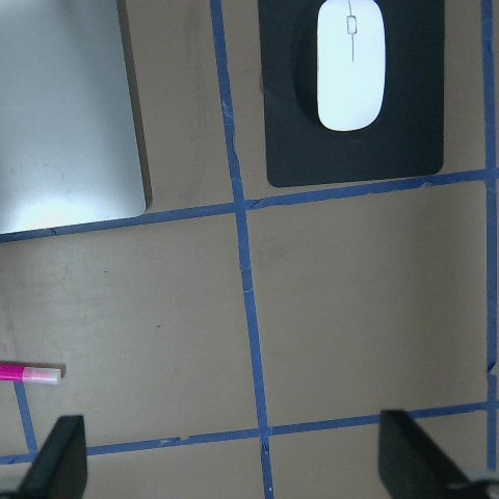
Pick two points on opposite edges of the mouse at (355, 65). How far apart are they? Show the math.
Actual size ≈ 5.9 cm
Edge pixels: (317, 65), (385, 65)
Size in the image = 385 − 317 = 68 px
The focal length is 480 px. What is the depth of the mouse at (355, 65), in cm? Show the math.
Distance from the camera = focal length × actual size / size in the image = 480 × 5.9 / 68 = 41.6 cm
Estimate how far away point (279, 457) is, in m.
0.51
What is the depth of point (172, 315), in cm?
48.4
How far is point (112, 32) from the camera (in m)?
0.43
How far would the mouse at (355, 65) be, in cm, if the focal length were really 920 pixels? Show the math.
Distance from the camera = focal length × actual size / size in the image = 920 × 5.9 / 68 = 79.8 cm
